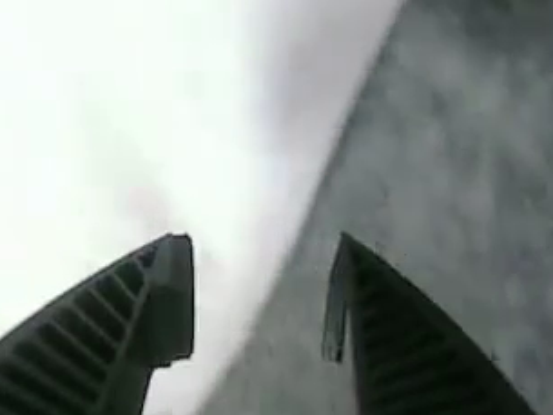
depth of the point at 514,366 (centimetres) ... 21
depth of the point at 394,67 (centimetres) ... 16
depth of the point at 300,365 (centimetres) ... 21
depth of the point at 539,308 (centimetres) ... 20
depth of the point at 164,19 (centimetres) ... 16
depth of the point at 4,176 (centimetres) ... 18
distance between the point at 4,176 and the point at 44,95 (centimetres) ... 2
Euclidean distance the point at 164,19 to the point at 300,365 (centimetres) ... 10
